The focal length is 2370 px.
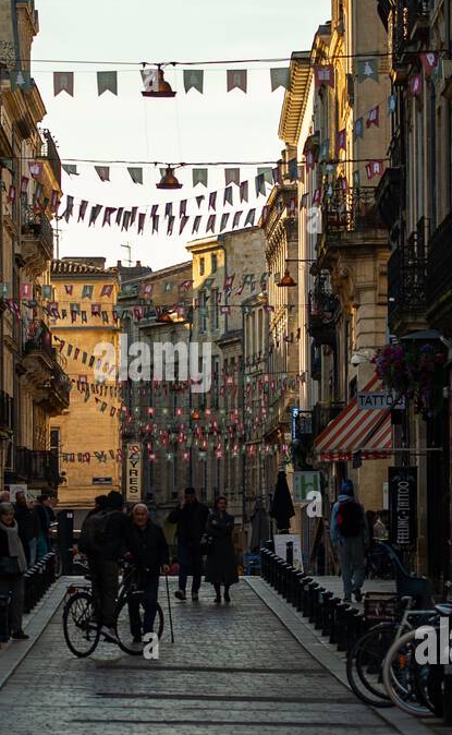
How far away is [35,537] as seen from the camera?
4769cm

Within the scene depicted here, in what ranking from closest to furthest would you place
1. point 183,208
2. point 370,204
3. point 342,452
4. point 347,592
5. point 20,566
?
point 20,566 → point 347,592 → point 342,452 → point 183,208 → point 370,204

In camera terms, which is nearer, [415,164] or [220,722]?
[220,722]

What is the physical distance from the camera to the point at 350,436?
40.4m

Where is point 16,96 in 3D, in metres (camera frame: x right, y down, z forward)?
(-6.71, -8.68, 76.08)

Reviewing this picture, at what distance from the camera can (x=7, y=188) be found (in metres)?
69.9

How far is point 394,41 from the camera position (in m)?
46.8

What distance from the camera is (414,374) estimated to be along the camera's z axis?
38024 mm

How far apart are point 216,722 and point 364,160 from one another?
39388 millimetres

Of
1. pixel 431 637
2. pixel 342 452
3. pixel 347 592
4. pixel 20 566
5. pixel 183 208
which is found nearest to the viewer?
pixel 431 637

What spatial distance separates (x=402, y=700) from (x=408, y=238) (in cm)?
2237

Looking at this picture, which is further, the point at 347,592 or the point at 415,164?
the point at 415,164

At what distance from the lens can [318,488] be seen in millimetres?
77757

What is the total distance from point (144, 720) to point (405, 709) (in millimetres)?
2075

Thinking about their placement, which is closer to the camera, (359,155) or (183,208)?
(183,208)

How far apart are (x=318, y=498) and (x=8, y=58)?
18108 millimetres

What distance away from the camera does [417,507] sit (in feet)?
139

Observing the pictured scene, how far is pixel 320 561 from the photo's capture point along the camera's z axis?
198ft

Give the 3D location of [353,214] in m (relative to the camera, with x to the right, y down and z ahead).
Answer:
(3.13, -3.76, 58.46)

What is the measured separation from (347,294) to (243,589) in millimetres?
18099

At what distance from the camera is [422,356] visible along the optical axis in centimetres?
3734

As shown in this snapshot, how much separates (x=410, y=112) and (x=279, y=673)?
78.9 ft

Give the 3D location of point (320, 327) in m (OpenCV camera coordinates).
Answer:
(2.82, -1.18, 70.85)
